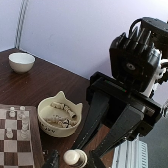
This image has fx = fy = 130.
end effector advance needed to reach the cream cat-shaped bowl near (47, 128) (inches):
7
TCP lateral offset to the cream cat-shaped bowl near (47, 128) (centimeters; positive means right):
-7
